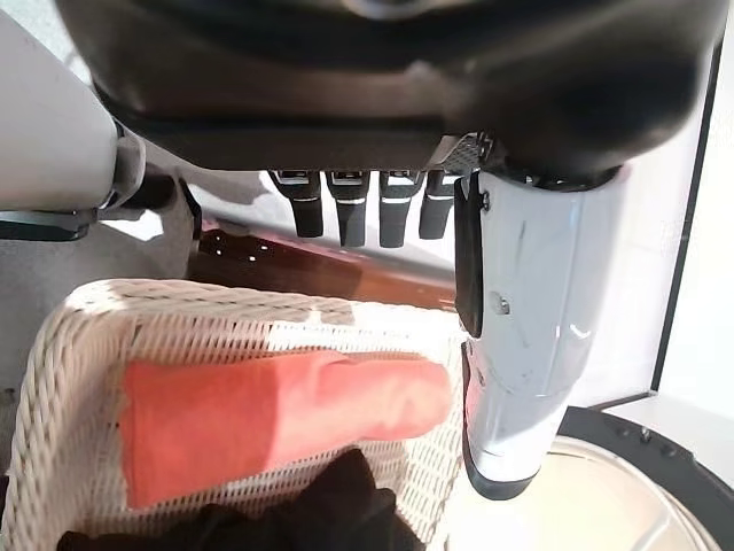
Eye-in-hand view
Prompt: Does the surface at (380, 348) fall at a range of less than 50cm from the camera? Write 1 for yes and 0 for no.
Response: 1

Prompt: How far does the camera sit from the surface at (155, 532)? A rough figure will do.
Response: Seen from the camera, the surface at (155, 532) lies at a depth of 26cm.

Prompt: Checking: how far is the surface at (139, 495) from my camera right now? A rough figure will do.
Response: In camera coordinates, the surface at (139, 495) has a depth of 19cm.

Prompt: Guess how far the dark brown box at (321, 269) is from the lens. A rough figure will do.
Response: The distance from the camera to the dark brown box at (321, 269) is 28cm.

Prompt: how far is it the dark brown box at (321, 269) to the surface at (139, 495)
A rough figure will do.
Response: Going straight from the dark brown box at (321, 269) to the surface at (139, 495) covers 16cm.

